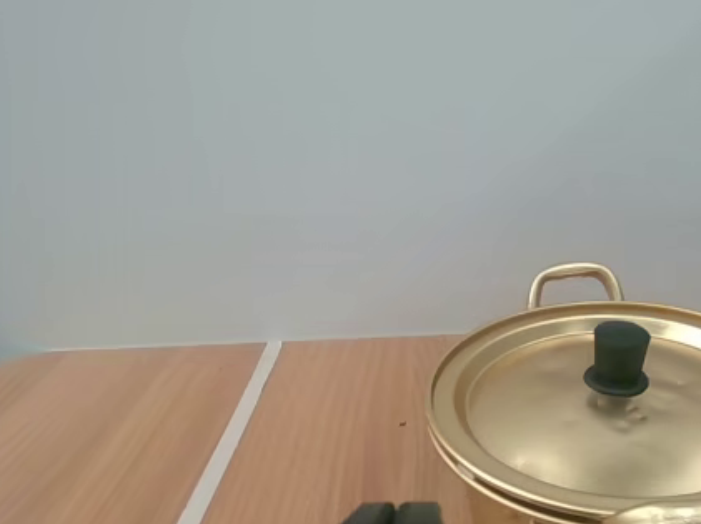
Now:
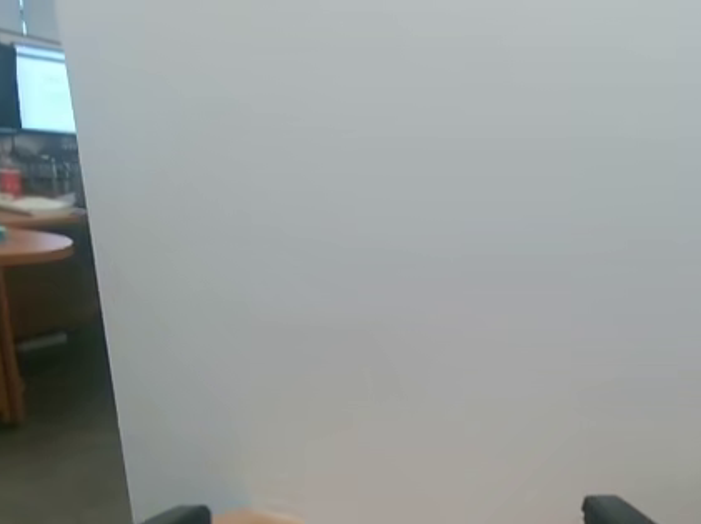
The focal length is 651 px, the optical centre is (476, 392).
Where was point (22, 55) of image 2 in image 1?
out of view
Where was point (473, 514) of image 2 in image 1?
[294, 277]
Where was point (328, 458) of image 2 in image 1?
[95, 253]
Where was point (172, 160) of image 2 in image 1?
out of view
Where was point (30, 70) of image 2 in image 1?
out of view
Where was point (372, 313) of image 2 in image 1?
[68, 22]
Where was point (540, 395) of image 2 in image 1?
[326, 92]
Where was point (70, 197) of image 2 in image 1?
out of view
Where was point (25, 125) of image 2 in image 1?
out of view
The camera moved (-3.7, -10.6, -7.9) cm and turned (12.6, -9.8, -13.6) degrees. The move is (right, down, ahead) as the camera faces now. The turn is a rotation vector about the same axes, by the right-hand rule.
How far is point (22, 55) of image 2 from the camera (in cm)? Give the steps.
Match in image 1: out of view, so can't triangulate
Estimated depth ≈ 286.9 cm
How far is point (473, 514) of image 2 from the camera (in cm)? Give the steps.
Match in image 1: (294, 277)
Lens distortion: small
With the camera's turn undone = (294, 277) rotated by (-12.6, 9.8, 13.6) degrees = (425, 397)
Shift in y = 397 - 514 = -117 px
Pixels from centre = 397 - 392 = 5 px
Depth = (focal length · move down - pixels from centre · move ahead) / shift = (651 · (-10.6) - 5 · (-7.9)) / (-117) = (-6900.6 - (-39.5)) / (-117) = -6861.1 / (-117) = 58.6 cm
